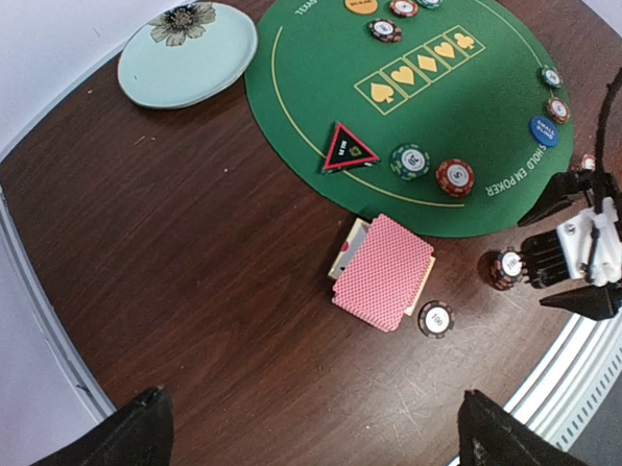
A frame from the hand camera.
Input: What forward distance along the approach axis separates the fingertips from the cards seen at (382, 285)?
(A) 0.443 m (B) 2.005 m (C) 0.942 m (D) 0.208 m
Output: D
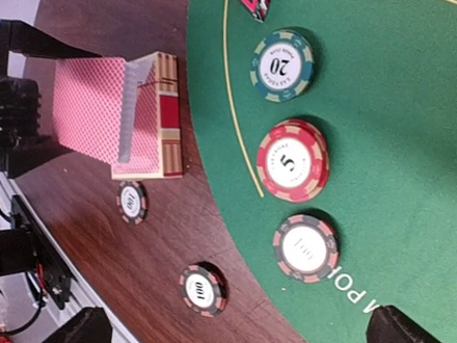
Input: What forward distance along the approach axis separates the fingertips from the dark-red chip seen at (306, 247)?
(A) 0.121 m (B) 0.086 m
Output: B
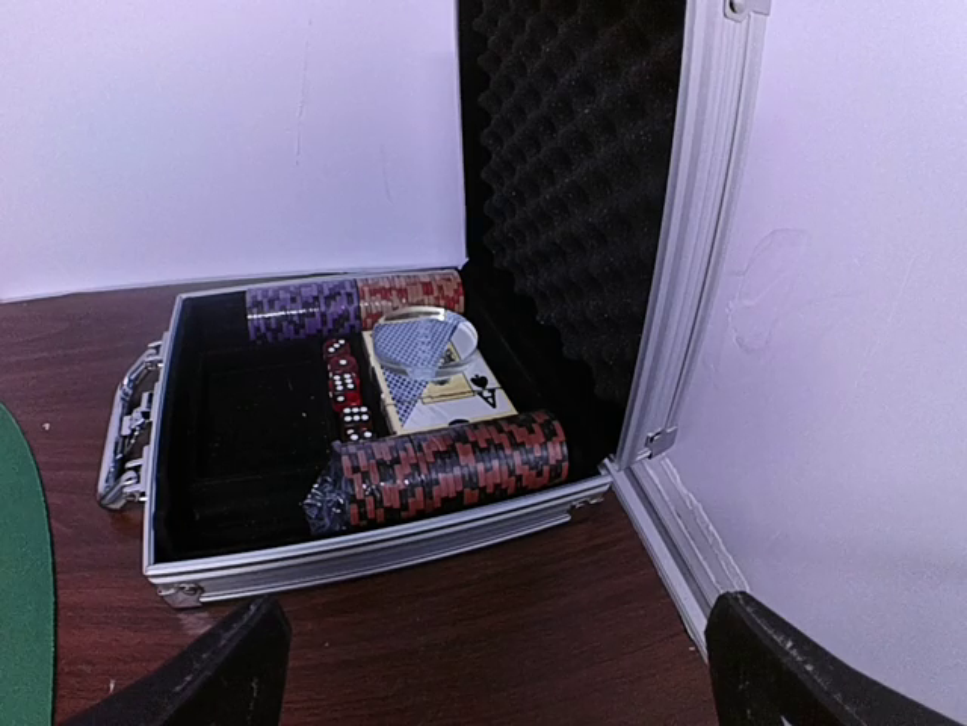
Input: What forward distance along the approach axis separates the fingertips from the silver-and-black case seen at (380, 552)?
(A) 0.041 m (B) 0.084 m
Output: B
